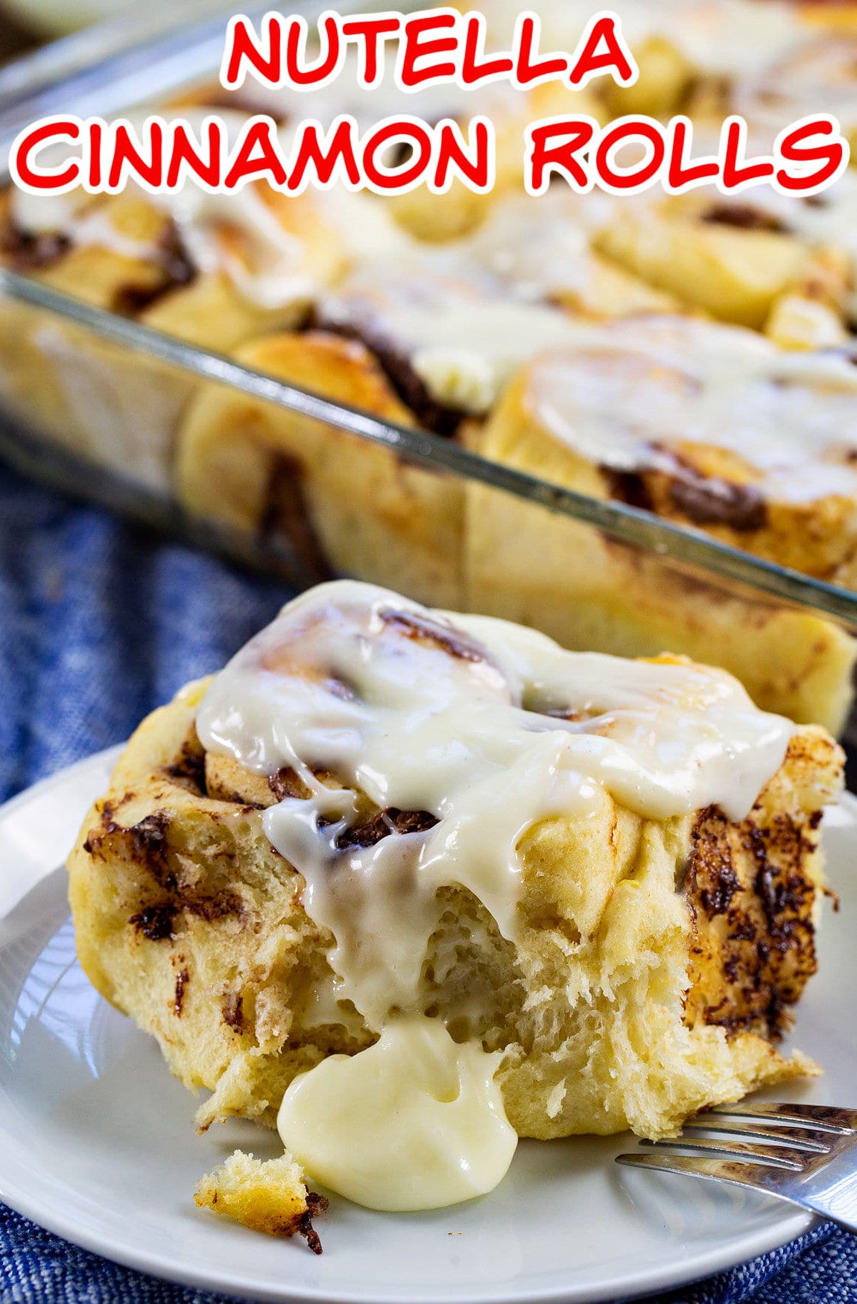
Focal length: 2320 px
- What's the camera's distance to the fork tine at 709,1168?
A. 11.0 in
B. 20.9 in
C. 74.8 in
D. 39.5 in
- A
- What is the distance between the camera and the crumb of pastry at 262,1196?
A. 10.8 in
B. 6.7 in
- A
